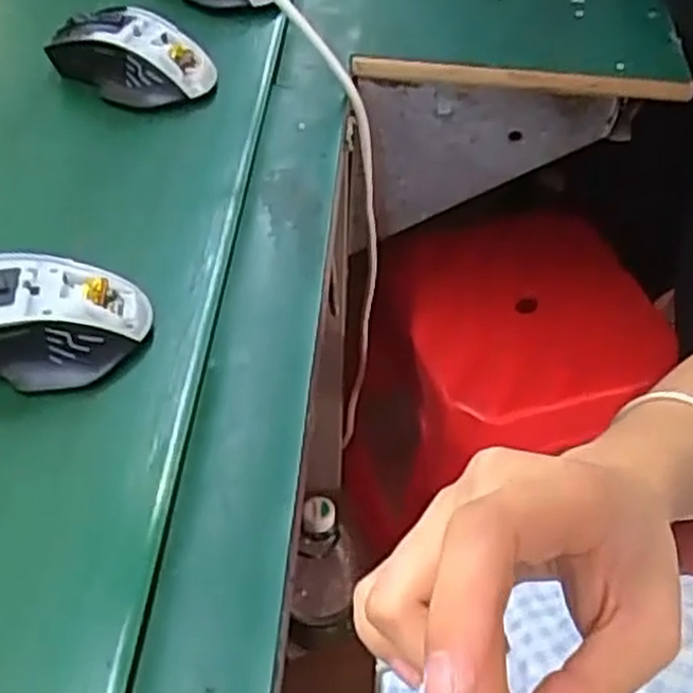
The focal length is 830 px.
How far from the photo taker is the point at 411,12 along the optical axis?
66.0 cm

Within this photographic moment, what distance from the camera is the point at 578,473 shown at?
0.705ft

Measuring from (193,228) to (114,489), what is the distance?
0.276 m

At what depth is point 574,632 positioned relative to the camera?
237mm

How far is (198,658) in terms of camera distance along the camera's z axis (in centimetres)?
31.4

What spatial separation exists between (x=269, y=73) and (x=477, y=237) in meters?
0.390

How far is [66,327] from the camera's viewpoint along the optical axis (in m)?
0.394

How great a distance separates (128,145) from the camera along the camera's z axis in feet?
1.890

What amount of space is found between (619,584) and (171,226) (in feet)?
1.500

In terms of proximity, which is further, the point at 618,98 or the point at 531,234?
the point at 531,234

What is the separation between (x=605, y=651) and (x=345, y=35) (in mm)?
508

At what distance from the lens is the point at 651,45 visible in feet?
2.097

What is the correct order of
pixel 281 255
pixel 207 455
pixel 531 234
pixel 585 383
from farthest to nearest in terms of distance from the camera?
pixel 531 234 > pixel 585 383 > pixel 281 255 > pixel 207 455

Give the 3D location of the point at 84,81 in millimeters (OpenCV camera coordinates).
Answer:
(-179, -182, 580)

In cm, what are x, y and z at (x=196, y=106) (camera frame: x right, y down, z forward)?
(-10.1, -16.3, 57.0)

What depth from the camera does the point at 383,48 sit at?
62.8cm

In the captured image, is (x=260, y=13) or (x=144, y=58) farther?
(x=260, y=13)

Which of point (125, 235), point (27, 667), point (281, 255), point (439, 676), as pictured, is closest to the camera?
point (439, 676)

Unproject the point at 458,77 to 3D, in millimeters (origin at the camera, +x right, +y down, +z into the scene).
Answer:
(83, -198, 612)

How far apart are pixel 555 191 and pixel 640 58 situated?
9.03 inches

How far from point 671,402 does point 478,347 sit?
46.1cm

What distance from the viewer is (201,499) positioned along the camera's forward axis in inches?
14.31

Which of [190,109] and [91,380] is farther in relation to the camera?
[190,109]
